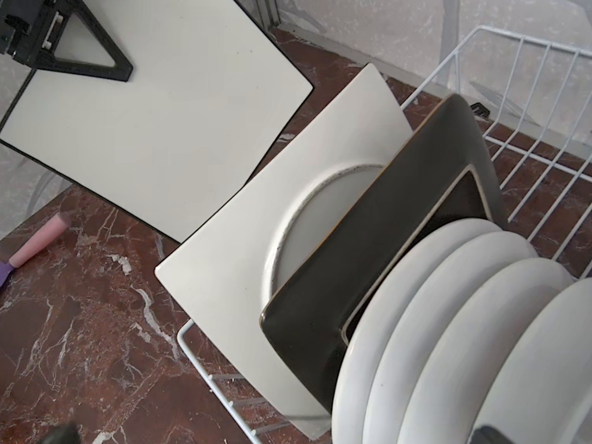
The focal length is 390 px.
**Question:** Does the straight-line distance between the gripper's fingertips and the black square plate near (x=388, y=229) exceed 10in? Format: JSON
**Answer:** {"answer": false}

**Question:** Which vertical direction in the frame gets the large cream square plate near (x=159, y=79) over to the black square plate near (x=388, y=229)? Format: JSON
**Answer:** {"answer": "down"}

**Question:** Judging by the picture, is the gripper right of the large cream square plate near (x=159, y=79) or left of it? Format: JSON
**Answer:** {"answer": "right"}

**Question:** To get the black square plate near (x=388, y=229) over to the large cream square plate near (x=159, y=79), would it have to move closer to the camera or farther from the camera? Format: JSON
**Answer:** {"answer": "farther"}

